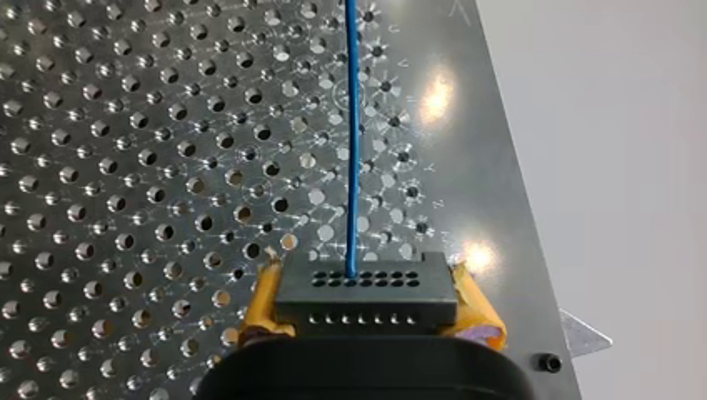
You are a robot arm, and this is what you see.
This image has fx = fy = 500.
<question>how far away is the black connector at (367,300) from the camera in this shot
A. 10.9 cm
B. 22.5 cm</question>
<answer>A</answer>
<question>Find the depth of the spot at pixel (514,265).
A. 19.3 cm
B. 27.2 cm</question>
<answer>B</answer>
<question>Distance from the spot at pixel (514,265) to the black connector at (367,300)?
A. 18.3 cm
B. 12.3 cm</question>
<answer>A</answer>
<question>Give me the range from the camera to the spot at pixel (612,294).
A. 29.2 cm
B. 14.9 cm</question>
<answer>A</answer>
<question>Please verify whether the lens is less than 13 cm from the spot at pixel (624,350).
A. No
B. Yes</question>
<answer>A</answer>
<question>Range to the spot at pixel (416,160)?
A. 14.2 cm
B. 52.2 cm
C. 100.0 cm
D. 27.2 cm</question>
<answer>D</answer>
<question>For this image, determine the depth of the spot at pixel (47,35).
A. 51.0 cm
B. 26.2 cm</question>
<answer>B</answer>
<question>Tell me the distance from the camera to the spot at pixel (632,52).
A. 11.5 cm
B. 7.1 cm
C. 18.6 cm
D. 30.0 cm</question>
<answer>D</answer>
